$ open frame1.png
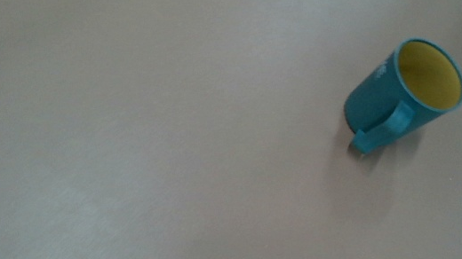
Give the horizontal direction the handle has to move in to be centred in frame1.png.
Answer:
left
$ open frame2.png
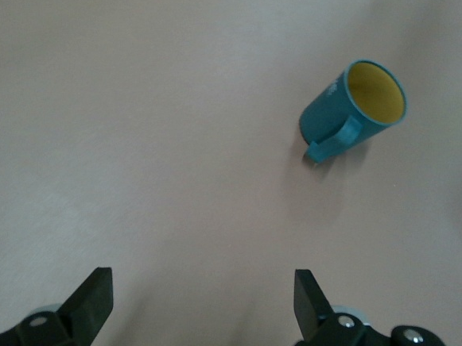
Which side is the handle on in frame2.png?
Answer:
right
